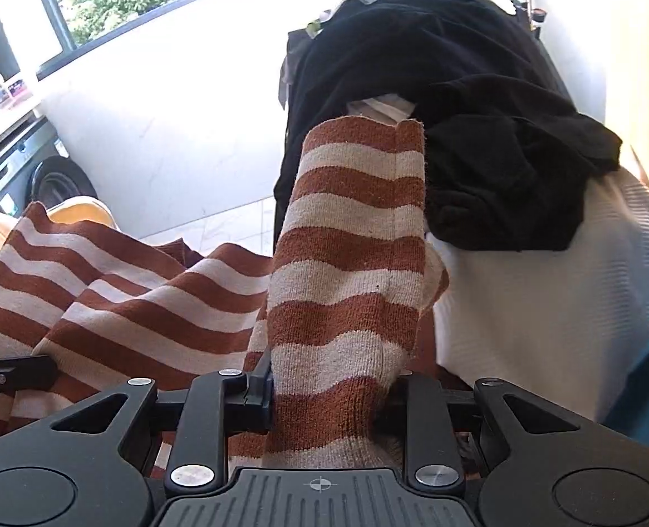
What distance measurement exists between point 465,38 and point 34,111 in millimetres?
1932

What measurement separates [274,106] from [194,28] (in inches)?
20.11

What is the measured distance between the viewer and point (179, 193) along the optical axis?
1988 millimetres

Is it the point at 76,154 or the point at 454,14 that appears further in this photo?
the point at 76,154

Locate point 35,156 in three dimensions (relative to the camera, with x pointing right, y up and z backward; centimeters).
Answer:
(-127.1, 46.8, -147.4)

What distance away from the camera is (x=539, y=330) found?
1.367 feet

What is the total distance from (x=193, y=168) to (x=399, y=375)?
6.542 ft

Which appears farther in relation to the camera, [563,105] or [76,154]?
[76,154]

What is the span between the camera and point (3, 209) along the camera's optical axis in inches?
48.85

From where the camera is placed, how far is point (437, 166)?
458mm

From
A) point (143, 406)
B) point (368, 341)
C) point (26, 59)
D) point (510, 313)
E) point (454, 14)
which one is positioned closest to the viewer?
point (143, 406)

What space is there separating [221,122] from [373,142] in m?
1.83

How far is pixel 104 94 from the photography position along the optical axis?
5.257 feet

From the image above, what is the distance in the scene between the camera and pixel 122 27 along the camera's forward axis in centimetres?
143.1

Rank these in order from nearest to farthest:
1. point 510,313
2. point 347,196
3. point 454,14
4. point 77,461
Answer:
1. point 77,461
2. point 347,196
3. point 510,313
4. point 454,14

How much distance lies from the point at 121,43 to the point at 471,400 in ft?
6.34

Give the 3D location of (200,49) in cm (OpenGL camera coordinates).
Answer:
(-53.0, 91.7, -156.7)

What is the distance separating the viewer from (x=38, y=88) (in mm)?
1510

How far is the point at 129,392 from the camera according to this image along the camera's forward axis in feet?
0.27

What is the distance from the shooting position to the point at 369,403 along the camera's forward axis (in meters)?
0.09

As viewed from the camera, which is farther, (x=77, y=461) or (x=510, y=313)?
(x=510, y=313)

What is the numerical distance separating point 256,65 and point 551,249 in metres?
1.59

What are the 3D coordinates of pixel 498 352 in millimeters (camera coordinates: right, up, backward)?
(196, -101, -435)
